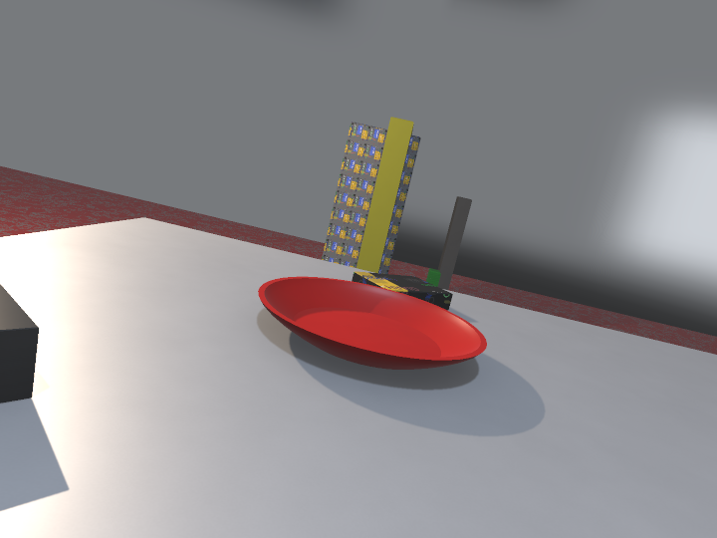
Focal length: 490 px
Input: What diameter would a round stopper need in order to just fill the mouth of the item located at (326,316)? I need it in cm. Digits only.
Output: 14
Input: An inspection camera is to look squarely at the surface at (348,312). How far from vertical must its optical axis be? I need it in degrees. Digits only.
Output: 2
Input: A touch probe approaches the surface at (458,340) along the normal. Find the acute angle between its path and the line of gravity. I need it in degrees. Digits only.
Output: 34
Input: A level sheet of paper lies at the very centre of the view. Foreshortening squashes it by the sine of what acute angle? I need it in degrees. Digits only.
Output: 11
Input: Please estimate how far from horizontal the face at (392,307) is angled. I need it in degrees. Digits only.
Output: 33
